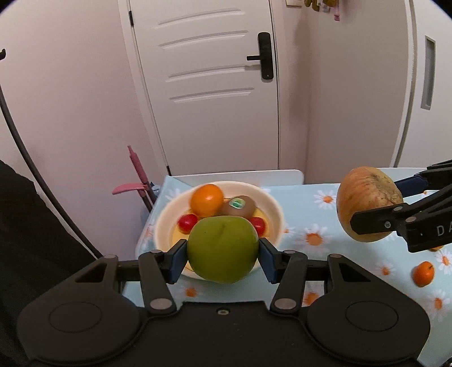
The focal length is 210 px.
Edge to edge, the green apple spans 1.8 inches.
